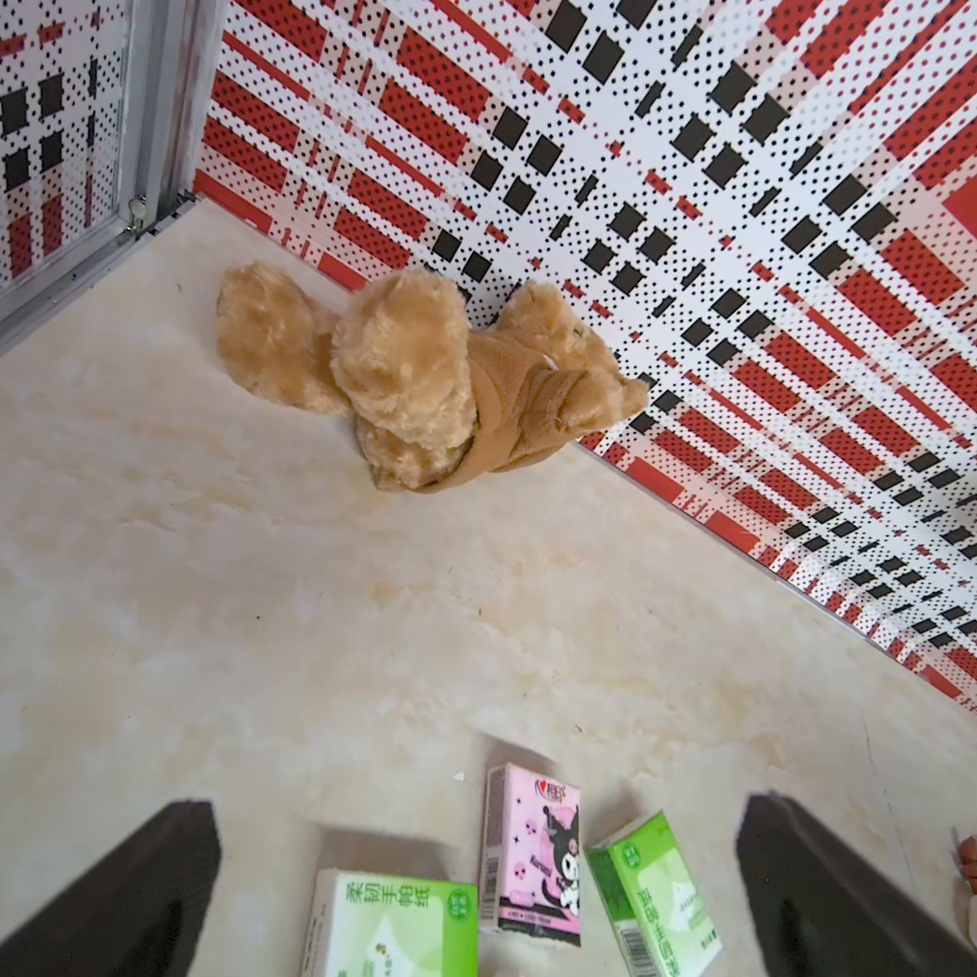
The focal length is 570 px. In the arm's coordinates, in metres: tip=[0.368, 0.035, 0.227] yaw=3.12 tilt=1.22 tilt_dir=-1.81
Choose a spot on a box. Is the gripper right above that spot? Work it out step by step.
Box: at (391, 947)
Spot straight below the gripper: (211, 933)
Error right in the image ≈ 0.071 m
Error up in the image ≈ -0.003 m
Image right, in the arm's axes = (cos(yaw), sin(yaw)) = (cos(3.12), sin(3.12)) = (-1.000, 0.022)
Image up, in the arm's axes = (-sin(yaw), cos(yaw)) = (-0.022, -1.000)
Move = error right × image right + error up × image up = 0.071 × (-1.000, 0.022) + (-0.003) × (-0.022, -1.000) = (-0.071, 0.005) m
Goal = tip + move = (0.368, 0.035) + (-0.071, 0.005) = (0.297, 0.040) m
Length of the move = √((-0.071)² + 0.005²) = 0.071 m
Lined up (within 0.02 m)? 0.071 ≥ 0.02, so no
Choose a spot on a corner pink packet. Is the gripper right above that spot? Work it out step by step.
Corner pink packet: at (532, 805)
Spot straight below the gripper: (211, 933)
Error right in the image ≈ 0.148 m
Error up in the image ≈ 0.057 m
Image right, in the arm's axes = (cos(yaw), sin(yaw)) = (cos(3.12), sin(3.12)) = (-1.000, 0.022)
Image up, in the arm's axes = (-sin(yaw), cos(yaw)) = (-0.022, -1.000)
Move = error right × image right + error up × image up = 0.148 × (-1.000, 0.022) + 0.057 × (-0.022, -1.000) = (-0.149, -0.054) m
Goal = tip + move = (0.368, 0.035) + (-0.149, -0.054) = (0.219, -0.019) m
Length of the move = √((-0.149)² + (-0.054)²) = 0.158 m
Lined up (within 0.02 m)? 0.158 ≥ 0.02, so no
